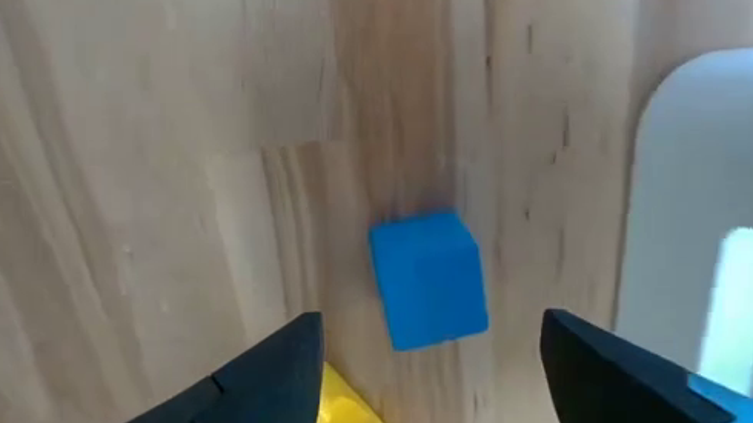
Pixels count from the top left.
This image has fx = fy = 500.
depth of the blue block at column 423, row 246 (mm)	144
offset from gripper axis to the blue block at column 423, row 246 (mm; count right and up as positive)	[0, 5]
